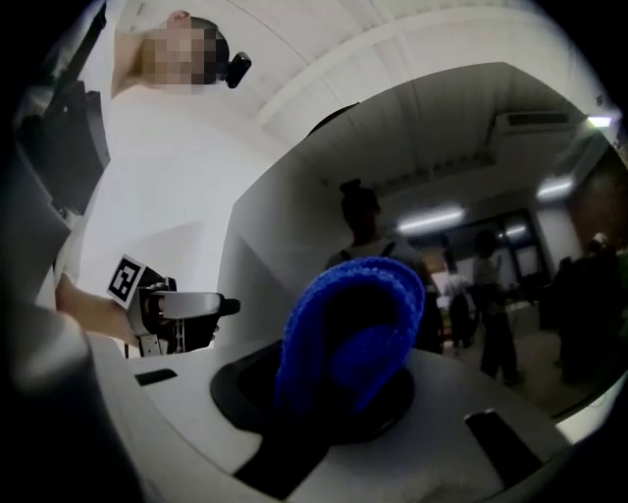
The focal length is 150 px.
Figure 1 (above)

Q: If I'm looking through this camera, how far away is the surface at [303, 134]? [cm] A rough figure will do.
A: 141
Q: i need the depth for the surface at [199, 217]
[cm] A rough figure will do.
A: 66
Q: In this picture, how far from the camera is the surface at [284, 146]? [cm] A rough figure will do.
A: 142
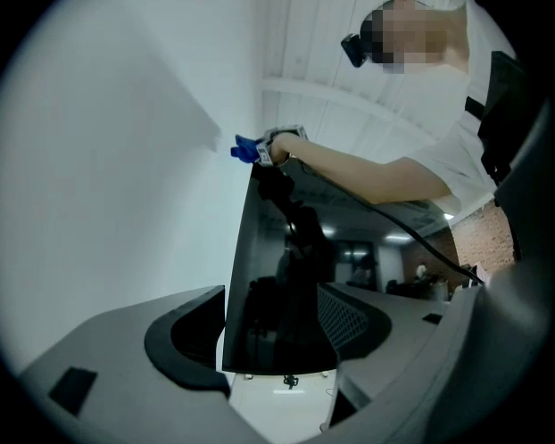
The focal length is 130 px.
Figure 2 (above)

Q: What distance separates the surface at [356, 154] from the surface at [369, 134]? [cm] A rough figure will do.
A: 38
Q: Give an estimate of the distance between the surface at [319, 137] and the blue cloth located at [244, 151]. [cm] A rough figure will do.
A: 164
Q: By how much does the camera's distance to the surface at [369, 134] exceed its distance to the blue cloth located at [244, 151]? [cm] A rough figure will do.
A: 101
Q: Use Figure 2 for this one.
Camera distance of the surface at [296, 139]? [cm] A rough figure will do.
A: 32
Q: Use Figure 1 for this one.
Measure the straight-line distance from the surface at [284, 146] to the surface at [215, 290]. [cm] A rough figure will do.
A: 157
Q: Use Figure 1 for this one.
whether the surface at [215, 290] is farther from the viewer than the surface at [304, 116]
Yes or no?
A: No
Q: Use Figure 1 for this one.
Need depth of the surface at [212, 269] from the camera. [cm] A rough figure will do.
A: 67
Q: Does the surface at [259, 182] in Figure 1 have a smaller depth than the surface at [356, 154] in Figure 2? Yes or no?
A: Yes
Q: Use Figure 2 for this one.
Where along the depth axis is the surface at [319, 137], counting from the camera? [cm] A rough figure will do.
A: 159
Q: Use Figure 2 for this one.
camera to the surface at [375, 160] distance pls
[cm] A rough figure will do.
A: 175
